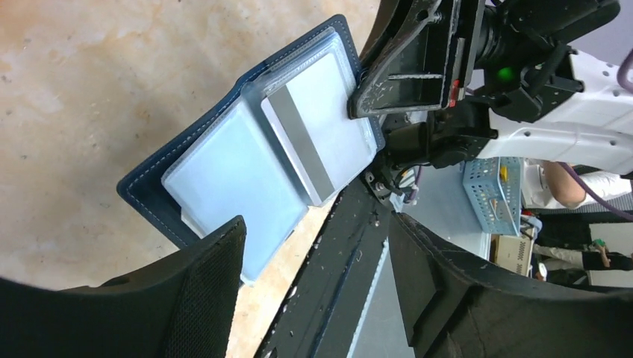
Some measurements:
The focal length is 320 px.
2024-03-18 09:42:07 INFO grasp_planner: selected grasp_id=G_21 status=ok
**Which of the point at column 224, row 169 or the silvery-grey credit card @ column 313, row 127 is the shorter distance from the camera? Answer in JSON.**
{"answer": "point at column 224, row 169"}

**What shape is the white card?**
The white card is a flat rectangle.

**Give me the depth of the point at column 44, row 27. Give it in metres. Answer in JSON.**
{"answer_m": 0.199}

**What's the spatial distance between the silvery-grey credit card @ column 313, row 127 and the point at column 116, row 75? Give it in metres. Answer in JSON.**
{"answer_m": 0.151}

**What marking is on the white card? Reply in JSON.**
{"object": "white card", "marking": "grey stripe"}

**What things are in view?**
In view are an open dark blue holder with clear sleeves, a white card with a grey stripe, black gripper fingers, another robot arm, a tabletop and a blue basket.

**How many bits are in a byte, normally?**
Eight bits

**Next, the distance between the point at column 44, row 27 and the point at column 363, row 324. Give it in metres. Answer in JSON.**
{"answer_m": 0.413}

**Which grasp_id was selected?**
The selected grasp_id was G_21.

